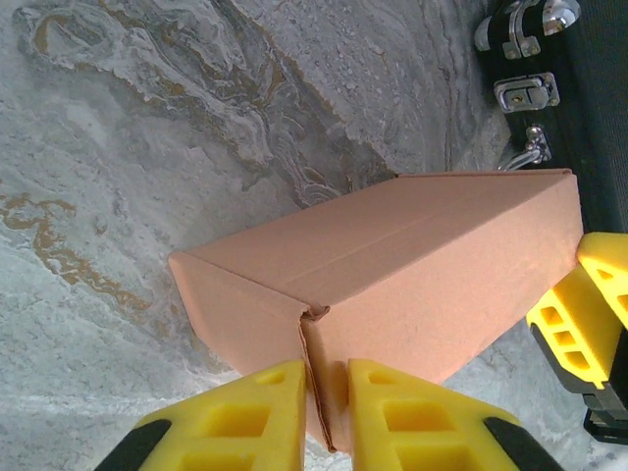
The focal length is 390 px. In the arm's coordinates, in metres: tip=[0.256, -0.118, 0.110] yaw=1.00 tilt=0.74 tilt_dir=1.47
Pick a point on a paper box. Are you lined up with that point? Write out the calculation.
Paper box: pixel (404, 274)
Going straight down, the gripper lands at: (277, 351)
Error right in the picture ≈ 0.026 m
Error up in the picture ≈ 0.023 m
Picture right, in the arm's axes = (cos(yaw), sin(yaw)) = (cos(1.00), sin(1.00)) = (0.540, 0.841)
Picture up, in the arm's axes = (-sin(yaw), cos(yaw)) = (-0.841, 0.540)
Move = error right * picture right + error up * picture up = 0.026 * (0.540, 0.841) + 0.023 * (-0.841, 0.540) = (-0.005, 0.034) m
New position = tip + move = (0.256, -0.118) + (-0.005, 0.034) = (0.251, -0.084) m
Distance to move = sqrt((-0.005)^2 + 0.034^2) = 0.034 m
Lined up (within 0.02 m)? 0.034 >= 0.02, so no
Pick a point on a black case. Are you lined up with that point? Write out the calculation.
Black case: pixel (552, 54)
Going straight down, the gripper lands at: (277, 351)
Error right in the picture ≈ 0.220 m
Error up in the picture ≈ 0.128 m
Picture right, in the arm's axes = (cos(yaw), sin(yaw)) = (cos(1.00), sin(1.00)) = (0.540, 0.841)
Picture up, in the arm's axes = (-sin(yaw), cos(yaw)) = (-0.841, 0.540)
Move = error right * picture right + error up * picture up = 0.220 * (0.540, 0.841) + 0.128 * (-0.841, 0.540) = (0.011, 0.254) m
New position = tip + move = (0.256, -0.118) + (0.011, 0.254) = (0.267, 0.136) m
Distance to move = sqrt(0.011^2 + 0.254^2) = 0.254 m
Lined up (within 0.02 m)? 0.254 >= 0.02, so no
